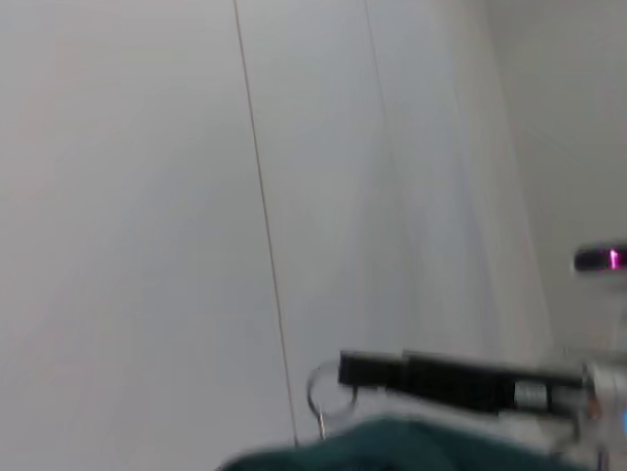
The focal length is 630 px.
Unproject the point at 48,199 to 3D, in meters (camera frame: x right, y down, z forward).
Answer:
(-0.223, -0.030, 0.535)

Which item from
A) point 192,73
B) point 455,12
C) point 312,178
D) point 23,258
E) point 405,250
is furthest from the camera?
point 455,12

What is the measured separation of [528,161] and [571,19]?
1.219 feet

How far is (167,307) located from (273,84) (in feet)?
1.197

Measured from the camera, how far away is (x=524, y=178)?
1673mm

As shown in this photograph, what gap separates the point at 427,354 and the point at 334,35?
0.533 meters

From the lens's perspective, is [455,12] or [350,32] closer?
[350,32]

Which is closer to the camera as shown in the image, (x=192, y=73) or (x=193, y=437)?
(x=193, y=437)

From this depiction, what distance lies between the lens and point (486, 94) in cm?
158.2

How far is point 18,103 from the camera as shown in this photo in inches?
21.01

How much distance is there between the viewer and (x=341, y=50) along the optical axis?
1017 mm

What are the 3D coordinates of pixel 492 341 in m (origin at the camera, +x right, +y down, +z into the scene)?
(0.358, 0.213, 1.265)

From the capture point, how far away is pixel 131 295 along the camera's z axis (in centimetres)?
58.1

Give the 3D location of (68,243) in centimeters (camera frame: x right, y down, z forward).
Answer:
(-20.8, 0.7, 54.2)

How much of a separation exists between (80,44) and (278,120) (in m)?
0.290

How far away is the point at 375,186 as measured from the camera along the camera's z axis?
3.301 ft

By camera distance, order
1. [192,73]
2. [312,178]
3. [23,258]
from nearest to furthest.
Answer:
1. [23,258]
2. [192,73]
3. [312,178]

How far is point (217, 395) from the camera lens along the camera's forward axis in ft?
2.101

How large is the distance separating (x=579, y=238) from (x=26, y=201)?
1.391m

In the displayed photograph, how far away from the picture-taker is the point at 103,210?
22.72 inches

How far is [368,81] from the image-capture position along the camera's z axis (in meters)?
1.069

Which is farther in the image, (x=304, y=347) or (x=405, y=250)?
(x=405, y=250)

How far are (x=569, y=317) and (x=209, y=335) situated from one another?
119.9cm
